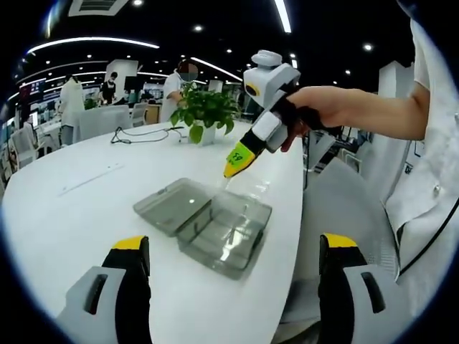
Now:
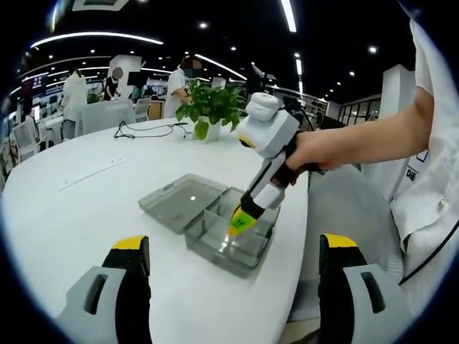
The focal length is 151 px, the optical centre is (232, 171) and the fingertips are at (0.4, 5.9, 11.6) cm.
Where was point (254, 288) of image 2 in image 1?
[246, 289]
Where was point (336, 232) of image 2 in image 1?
[334, 232]
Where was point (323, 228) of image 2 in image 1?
[317, 229]
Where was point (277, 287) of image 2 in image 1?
[272, 288]
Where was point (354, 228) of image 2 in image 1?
[350, 227]
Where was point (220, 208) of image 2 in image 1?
[212, 212]
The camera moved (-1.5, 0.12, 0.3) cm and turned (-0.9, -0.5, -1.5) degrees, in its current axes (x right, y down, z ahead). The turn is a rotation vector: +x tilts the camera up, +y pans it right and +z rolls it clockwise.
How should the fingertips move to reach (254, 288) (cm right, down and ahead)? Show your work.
Same point in image 1: (246, 289)
Lens distortion: too large to triangulate
Depth ≈ 16.8 cm
Right of the camera ≈ 3.1 cm
Down from the camera ≈ 16.9 cm
Offset = (right, down, depth) − fingertips = (3.1, 16.9, 16.8) − (0.4, 5.9, 11.6) = (2.7, 11.0, 5.2) cm
Would the fingertips close on that exact spot? no
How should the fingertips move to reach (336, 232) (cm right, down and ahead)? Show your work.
Same point in image 1: (334, 232)
Lens distortion: too large to triangulate
Depth ≈ 23.0 cm
Right of the camera ≈ 20.4 cm
Down from the camera ≈ 12.2 cm
Offset = (right, down, depth) − fingertips = (20.4, 12.2, 23.0) − (0.4, 5.9, 11.6) = (20.0, 6.3, 11.4) cm
Would the fingertips close on that exact spot? no
